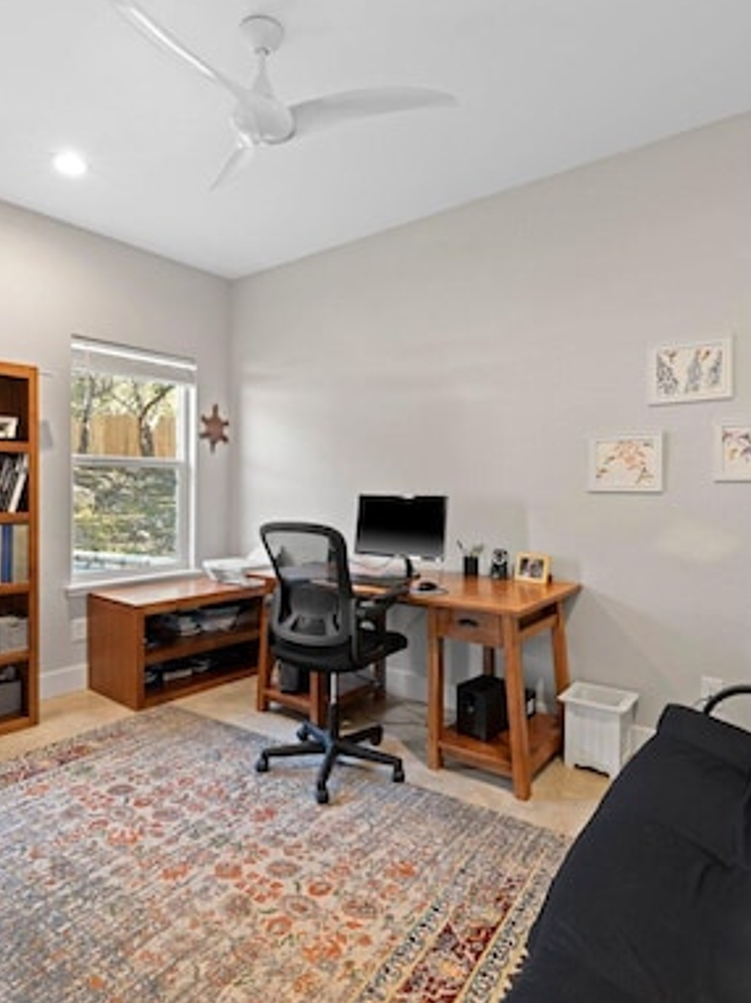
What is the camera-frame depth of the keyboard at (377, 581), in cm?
298.0
